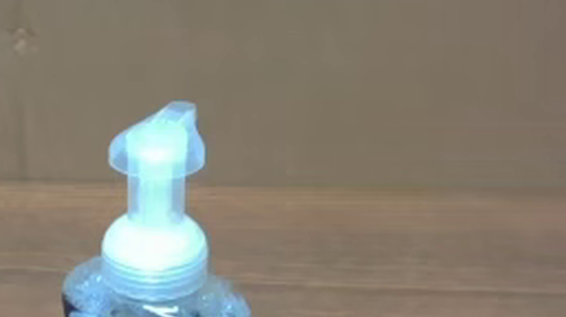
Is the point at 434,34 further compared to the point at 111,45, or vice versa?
the point at 434,34

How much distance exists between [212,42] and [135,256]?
13.68 inches

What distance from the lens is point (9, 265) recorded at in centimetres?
47.3

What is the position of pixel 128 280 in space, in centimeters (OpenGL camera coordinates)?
(-5.9, -4.7, -26.8)

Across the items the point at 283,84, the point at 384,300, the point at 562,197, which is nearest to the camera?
the point at 384,300

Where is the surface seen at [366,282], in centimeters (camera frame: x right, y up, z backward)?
(5.5, -8.6, -50.4)

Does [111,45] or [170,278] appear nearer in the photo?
[170,278]

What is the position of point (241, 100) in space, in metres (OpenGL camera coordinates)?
(-0.038, 0.048, -0.611)

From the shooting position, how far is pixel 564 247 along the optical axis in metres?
0.586

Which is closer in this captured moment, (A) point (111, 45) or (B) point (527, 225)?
(A) point (111, 45)

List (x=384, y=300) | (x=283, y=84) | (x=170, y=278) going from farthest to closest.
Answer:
1. (x=283, y=84)
2. (x=384, y=300)
3. (x=170, y=278)

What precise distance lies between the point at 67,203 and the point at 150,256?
331mm

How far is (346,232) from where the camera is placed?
1.882 feet

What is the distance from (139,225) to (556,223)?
446 mm

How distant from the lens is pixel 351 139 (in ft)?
2.103

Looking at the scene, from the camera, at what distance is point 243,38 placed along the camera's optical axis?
59.2 cm

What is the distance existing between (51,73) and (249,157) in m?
0.184

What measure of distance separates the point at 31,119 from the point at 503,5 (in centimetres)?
39.2

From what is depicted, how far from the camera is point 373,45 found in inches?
24.11

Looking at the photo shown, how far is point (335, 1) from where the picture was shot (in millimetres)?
593

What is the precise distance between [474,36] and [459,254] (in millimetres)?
182

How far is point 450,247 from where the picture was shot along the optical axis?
56.7cm

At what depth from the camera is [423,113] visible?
2.105 feet
